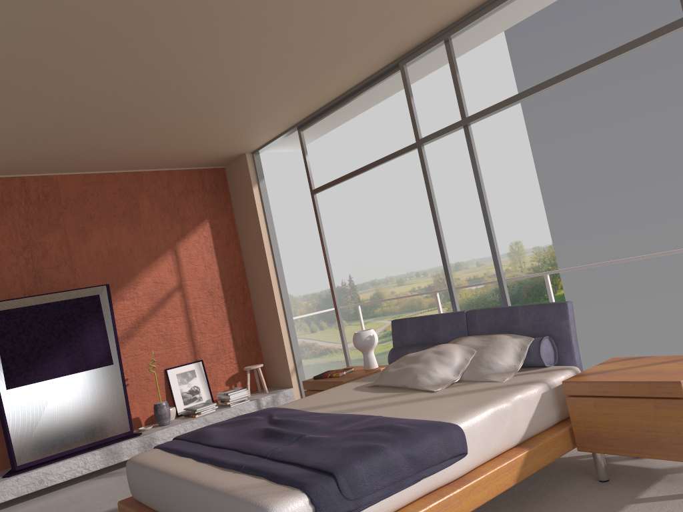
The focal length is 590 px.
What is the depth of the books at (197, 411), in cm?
655.7
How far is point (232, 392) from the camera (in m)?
6.771
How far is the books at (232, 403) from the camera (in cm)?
677.2
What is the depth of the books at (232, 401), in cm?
675.7
